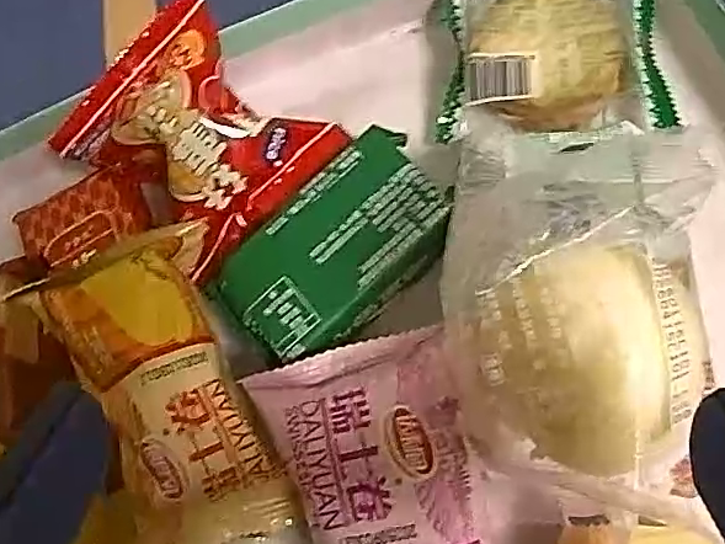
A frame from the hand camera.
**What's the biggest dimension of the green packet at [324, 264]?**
The estimated length of the green packet at [324, 264] is 69mm.

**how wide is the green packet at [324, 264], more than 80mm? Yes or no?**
No

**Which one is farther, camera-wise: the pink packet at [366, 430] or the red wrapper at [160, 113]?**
Measured from the camera, the farther of the pink packet at [366, 430] and the red wrapper at [160, 113] is the red wrapper.

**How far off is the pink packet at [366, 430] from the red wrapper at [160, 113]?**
The distance from the red wrapper at [160, 113] to the pink packet at [366, 430] is 115mm.

